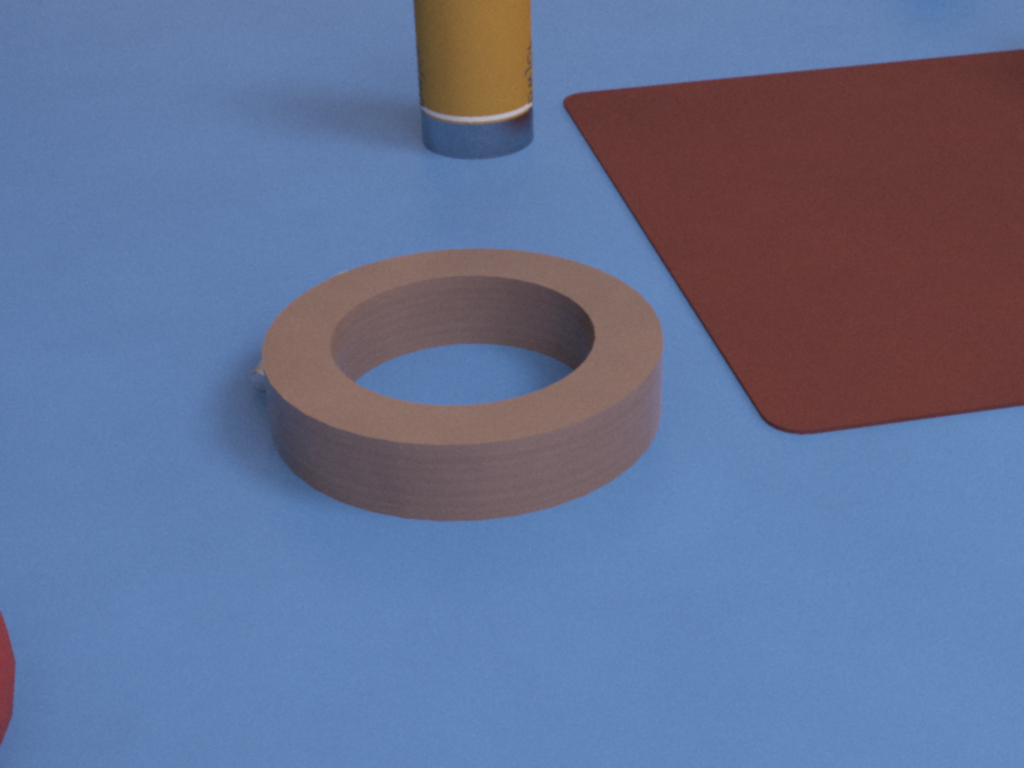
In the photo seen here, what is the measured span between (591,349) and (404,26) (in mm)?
362

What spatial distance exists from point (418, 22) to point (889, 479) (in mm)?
284

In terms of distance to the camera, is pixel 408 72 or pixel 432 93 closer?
pixel 432 93

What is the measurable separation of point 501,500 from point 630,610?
0.050 metres

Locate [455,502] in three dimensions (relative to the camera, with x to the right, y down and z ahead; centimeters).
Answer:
(-1.5, 3.1, 40.4)

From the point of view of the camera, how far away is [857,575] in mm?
382

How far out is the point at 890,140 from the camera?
2.025 feet

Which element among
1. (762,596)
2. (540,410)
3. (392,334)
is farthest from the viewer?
(392,334)

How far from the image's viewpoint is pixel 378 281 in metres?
0.474

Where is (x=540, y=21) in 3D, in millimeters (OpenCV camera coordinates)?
(14, -179, 766)

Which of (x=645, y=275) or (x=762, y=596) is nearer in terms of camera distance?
(x=762, y=596)

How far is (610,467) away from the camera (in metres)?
0.418

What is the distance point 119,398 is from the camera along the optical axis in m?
0.466

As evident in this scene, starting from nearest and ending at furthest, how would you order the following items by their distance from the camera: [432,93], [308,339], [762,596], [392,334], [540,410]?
[762,596]
[540,410]
[308,339]
[392,334]
[432,93]

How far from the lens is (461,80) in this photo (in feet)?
1.970

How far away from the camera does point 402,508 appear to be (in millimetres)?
407

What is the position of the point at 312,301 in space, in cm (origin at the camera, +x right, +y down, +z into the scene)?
(-6.0, -2.5, 46.4)

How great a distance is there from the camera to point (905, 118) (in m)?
0.637

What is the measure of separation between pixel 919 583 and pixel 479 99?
0.298 metres

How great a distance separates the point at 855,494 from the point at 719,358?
0.259 feet

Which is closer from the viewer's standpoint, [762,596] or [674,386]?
[762,596]

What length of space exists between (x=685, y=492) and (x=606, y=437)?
0.026 metres

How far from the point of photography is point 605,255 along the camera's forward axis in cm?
53.9
